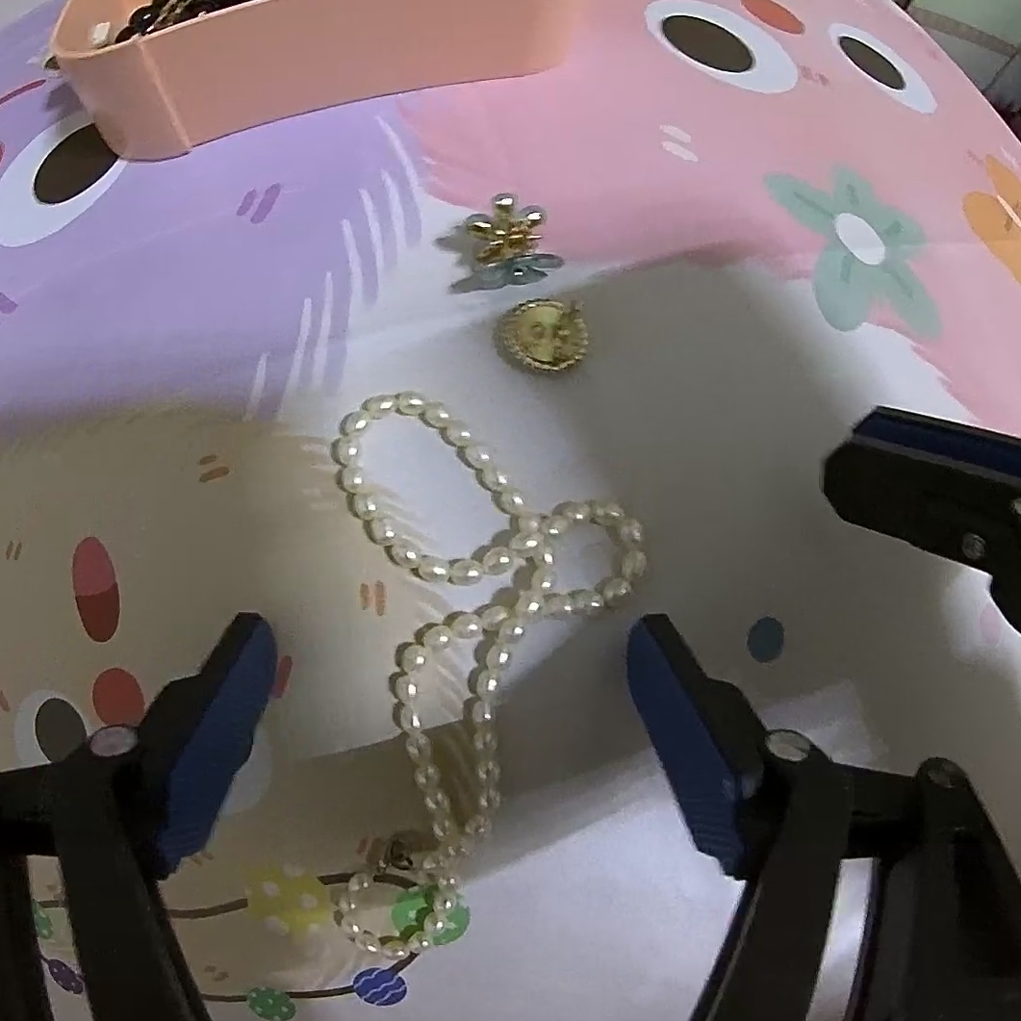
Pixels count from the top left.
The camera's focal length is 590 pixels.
Is there a flower brooch in this image? Reply YES or NO. Answer: YES
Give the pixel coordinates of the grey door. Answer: I don't see any grey door in this image.
Find the cartoon-print mat. Give the pixel, then the depth in centimeters. Answer: [217, 274], 15 cm
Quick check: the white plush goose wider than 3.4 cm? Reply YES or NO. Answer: I don't see the white plush goose anywhere in the frame.
